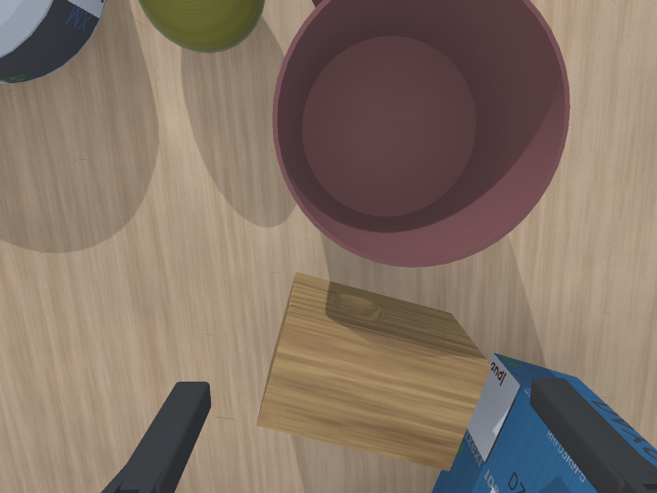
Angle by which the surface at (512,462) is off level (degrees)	90°
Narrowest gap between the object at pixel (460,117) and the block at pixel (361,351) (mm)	27 millimeters
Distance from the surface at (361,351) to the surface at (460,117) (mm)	91 millimeters
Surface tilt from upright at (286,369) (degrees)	90°
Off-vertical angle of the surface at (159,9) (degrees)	42°
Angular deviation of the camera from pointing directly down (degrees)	13°
